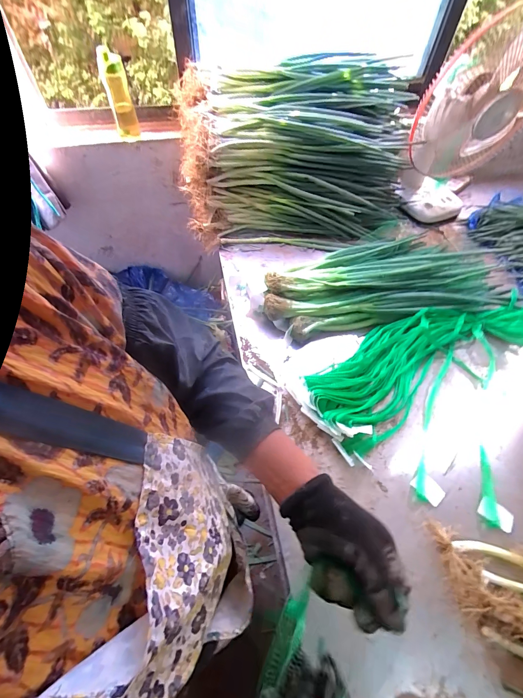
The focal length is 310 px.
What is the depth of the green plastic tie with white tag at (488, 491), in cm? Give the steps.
Edge pixels: (479, 446), (512, 527)
Actual span ~ 18.2 cm
Apparent span = sqrt((512 - 479)**2 + (527 - 446)**2) = 87 px
Depth = focal length * actual span / apparent span = 310 * 18.2 / 87 = 64.9 cm
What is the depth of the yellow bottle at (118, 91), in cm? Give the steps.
Edge pixels: (103, 44), (132, 138)
Actual span ~ 28.8 cm
Apparent span = sqrt((132 - 103)**2 + (138 - 44)**2) = 98 px
Depth = focal length * actual span / apparent span = 310 * 28.8 / 98 = 91.1 cm
